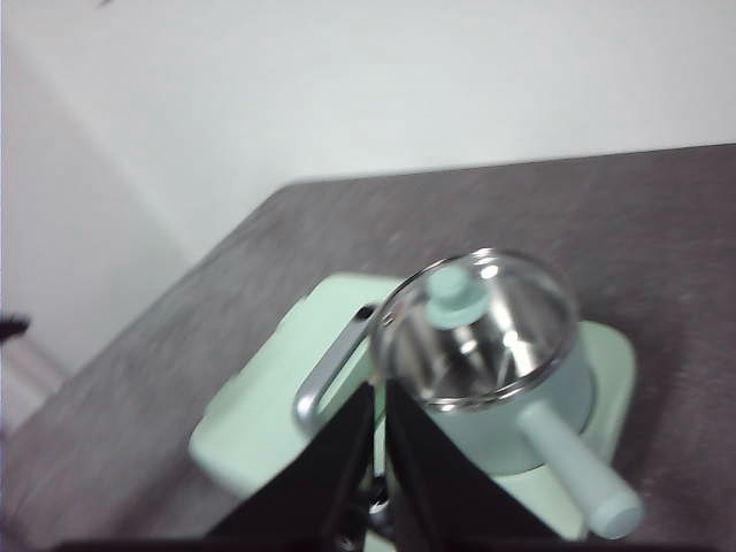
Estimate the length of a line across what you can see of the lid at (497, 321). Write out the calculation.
Physical size ≈ 15.2 cm
Opposite edges: (374, 363), (572, 296)
Apparent size = √((572 − 374)² + (363 − 296)²) = 209 px
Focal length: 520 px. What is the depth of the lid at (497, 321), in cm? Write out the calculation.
Distance = focal length × physical size / apparent size = 520 × 15.2 / 209 = 37.8 cm
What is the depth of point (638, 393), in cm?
45.1
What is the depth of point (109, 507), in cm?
59.5
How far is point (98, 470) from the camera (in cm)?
65.1
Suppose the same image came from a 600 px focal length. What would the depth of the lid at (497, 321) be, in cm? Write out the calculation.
Distance = focal length × physical size / apparent size = 600 × 15.2 / 209 = 43.6 cm
